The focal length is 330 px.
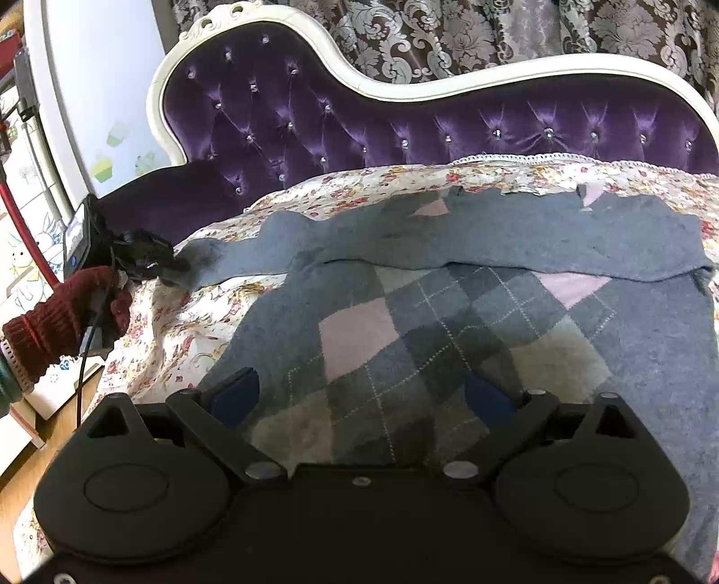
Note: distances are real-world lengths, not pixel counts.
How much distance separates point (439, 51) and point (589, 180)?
0.404 meters

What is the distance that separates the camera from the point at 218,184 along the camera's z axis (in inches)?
26.23

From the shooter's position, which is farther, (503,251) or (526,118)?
(526,118)

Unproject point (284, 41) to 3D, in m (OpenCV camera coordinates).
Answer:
(-0.173, -0.554, 0.562)

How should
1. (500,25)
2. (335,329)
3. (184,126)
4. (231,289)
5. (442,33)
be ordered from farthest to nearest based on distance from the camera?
(184,126) > (442,33) > (500,25) > (231,289) > (335,329)

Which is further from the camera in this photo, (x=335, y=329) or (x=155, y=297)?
(x=155, y=297)

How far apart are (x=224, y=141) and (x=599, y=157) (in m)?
0.743

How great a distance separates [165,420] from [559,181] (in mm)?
476

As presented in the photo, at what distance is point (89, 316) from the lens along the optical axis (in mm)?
235

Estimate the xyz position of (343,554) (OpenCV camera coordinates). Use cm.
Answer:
(-0.3, 3.7, 3.8)

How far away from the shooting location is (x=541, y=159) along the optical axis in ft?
1.445

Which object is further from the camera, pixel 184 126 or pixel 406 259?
pixel 184 126

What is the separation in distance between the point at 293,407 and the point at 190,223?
1.847 feet

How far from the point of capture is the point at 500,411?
9.6 cm

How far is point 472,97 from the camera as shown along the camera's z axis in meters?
0.494

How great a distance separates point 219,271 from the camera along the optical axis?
39.5cm

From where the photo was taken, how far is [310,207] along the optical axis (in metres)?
0.520

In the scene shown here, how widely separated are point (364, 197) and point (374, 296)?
10.85 inches

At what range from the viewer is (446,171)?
477 millimetres

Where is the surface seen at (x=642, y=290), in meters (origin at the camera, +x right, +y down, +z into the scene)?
(0.198, -0.004, 0.178)

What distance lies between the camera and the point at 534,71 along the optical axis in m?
0.419

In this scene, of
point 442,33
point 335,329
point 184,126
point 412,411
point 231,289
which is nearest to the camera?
point 412,411

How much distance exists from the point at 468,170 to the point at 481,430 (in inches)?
16.21
